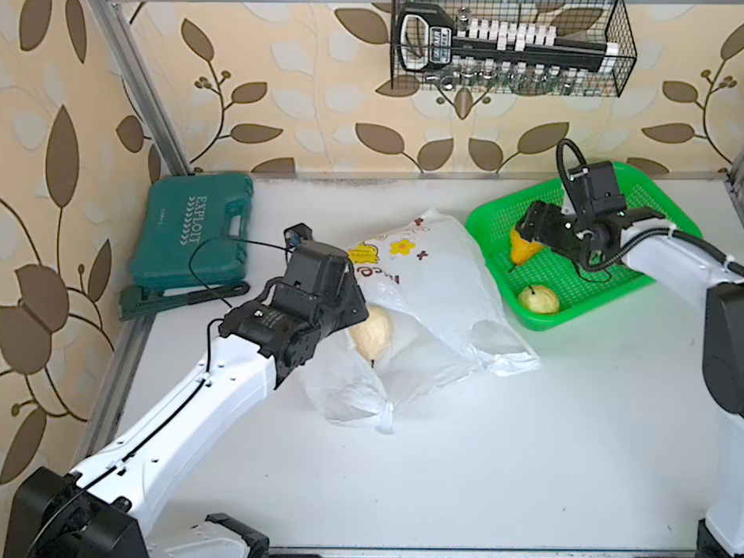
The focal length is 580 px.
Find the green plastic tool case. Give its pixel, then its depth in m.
(193, 233), 1.082 m
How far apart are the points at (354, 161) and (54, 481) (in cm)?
89.9
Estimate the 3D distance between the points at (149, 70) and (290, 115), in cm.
26.5
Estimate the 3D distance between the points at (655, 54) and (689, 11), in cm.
8.7
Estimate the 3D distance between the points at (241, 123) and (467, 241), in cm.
54.5
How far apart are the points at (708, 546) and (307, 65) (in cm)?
94.5
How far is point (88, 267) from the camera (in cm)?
95.3
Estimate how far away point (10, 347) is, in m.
0.76
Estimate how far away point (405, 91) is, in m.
1.14
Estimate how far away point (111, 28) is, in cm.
98.2
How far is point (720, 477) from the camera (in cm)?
63.9
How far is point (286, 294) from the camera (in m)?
0.63
